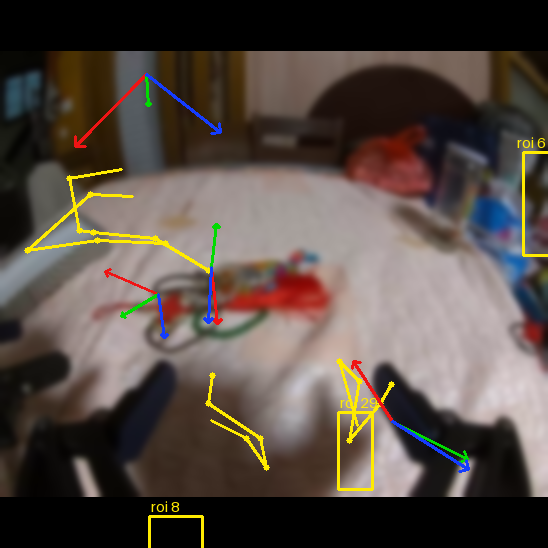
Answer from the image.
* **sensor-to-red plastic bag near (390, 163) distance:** 490 mm
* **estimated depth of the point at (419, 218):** 410 mm
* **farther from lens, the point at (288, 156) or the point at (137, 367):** the point at (288, 156)
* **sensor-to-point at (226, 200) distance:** 441 mm
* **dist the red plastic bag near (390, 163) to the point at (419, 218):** 174 mm
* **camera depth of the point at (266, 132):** 914 mm
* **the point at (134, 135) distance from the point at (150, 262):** 1181 mm
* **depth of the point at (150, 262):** 283 mm
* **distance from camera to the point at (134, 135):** 986 mm
